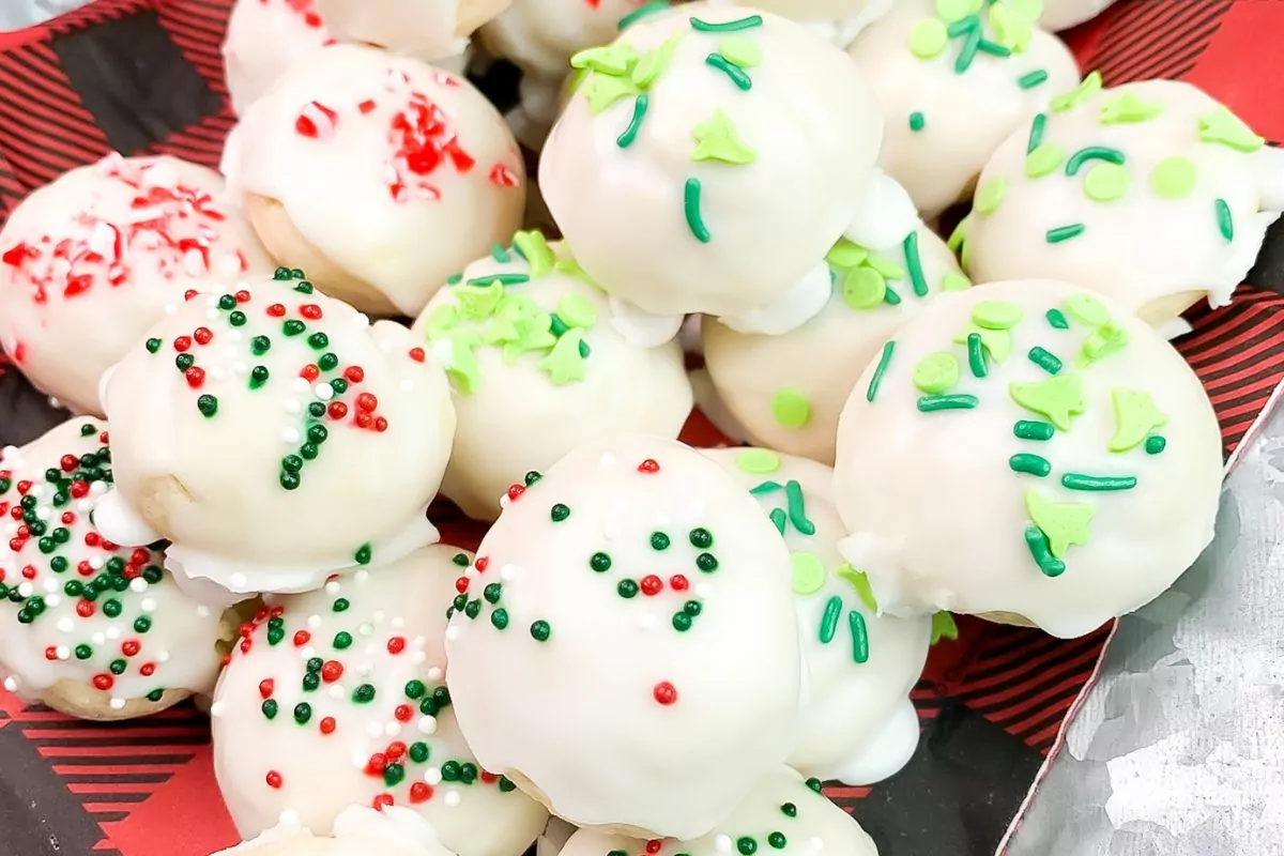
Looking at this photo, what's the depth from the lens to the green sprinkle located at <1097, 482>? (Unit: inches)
approximately 7.2 in
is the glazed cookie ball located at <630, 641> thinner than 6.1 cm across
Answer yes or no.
yes
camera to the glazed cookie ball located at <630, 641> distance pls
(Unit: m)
approximately 0.175 m
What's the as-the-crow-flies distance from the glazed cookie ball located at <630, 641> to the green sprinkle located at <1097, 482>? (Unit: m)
approximately 0.051 m
